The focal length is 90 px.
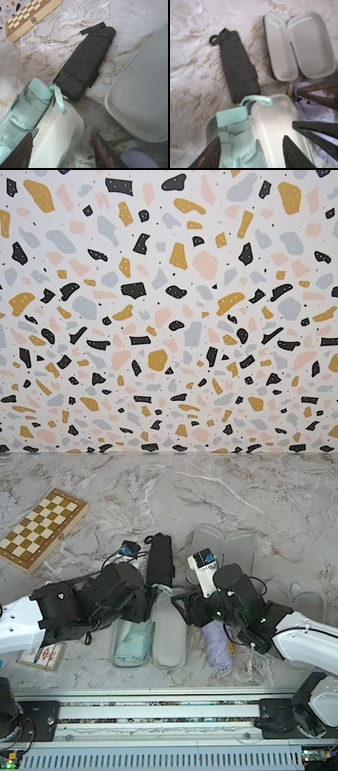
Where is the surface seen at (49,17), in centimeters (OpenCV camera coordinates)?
(-12.6, -22.9, 32.4)

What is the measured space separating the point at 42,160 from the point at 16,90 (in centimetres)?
17.5

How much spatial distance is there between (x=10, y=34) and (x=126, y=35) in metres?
0.376

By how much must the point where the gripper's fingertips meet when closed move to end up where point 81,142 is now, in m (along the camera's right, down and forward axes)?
(0.016, 0.040, 0.065)

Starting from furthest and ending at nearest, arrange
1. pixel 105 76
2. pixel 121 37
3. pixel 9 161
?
pixel 121 37, pixel 105 76, pixel 9 161

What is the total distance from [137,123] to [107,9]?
10.19 inches

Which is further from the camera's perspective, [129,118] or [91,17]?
[91,17]

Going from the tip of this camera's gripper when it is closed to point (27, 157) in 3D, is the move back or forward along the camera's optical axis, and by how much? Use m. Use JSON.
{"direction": "back", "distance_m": 0.019}

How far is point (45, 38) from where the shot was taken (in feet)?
0.933

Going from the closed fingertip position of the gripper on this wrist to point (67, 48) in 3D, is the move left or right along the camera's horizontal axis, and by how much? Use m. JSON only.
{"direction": "left", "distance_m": 0.024}

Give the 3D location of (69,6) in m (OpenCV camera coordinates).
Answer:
(-0.049, -0.243, 0.315)

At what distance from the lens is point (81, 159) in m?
0.149

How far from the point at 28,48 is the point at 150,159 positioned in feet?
1.174

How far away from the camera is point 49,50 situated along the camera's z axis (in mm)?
259

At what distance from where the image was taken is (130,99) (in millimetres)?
171

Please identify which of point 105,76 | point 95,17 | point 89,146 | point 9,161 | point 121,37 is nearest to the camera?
point 9,161

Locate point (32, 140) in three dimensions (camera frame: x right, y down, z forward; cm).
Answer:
(-5.2, 5.3, 8.6)

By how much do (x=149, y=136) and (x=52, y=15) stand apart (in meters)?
0.398

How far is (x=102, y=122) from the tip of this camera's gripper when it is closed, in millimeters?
87

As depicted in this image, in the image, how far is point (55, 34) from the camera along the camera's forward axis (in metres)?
0.277

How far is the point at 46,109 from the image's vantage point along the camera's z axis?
0.178 m

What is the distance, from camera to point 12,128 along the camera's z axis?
5.33 inches

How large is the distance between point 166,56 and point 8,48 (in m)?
0.459

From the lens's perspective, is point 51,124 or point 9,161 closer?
point 9,161

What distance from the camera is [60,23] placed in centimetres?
29.2

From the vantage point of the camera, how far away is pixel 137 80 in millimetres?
181
